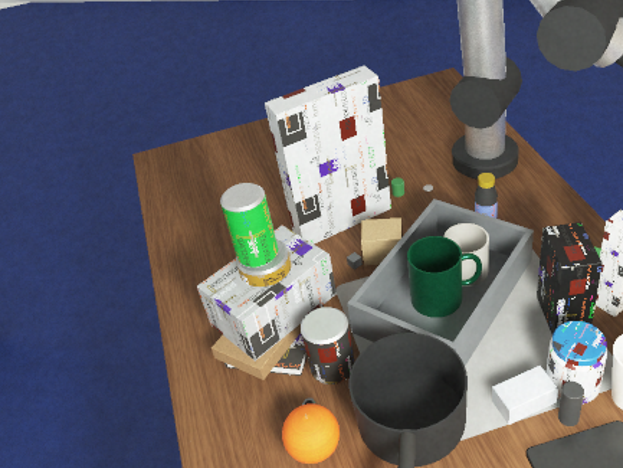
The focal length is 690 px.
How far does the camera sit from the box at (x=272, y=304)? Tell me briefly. Close to 3.6 ft.
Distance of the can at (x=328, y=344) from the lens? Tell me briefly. 3.4 ft.
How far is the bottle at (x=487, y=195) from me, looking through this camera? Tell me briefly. 4.1 ft or so.
